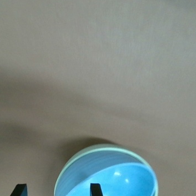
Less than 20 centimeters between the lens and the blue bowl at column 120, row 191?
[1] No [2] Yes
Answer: 1
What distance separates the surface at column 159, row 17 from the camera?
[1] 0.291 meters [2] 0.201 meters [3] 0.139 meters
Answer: 1
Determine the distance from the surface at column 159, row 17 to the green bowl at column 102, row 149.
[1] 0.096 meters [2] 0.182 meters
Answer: 2
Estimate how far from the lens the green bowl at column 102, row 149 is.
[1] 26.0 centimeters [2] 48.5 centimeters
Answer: 1
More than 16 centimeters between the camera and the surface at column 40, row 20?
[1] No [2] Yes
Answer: 2
